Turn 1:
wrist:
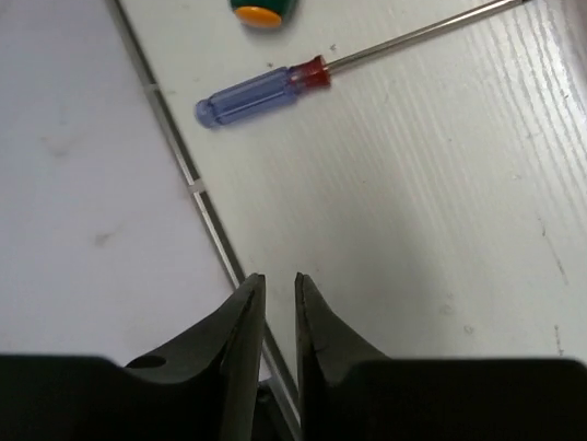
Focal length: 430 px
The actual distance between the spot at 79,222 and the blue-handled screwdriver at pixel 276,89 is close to 170 millimetres.
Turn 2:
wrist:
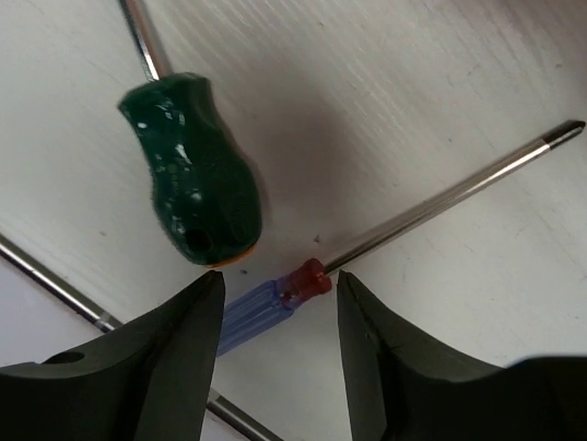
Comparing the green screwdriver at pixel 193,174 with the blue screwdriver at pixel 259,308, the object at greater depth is the blue screwdriver.
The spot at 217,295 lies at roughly 140 millimetres from the camera.
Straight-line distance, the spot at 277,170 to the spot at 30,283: 127 millimetres.
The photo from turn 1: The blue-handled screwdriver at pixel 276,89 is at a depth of 218 millimetres.
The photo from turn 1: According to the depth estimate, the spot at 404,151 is 210 millimetres from the camera.
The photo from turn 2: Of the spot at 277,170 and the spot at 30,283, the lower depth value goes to the spot at 277,170.
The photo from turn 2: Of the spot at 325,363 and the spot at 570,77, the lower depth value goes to the spot at 570,77.
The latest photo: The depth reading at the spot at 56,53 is 145 millimetres.
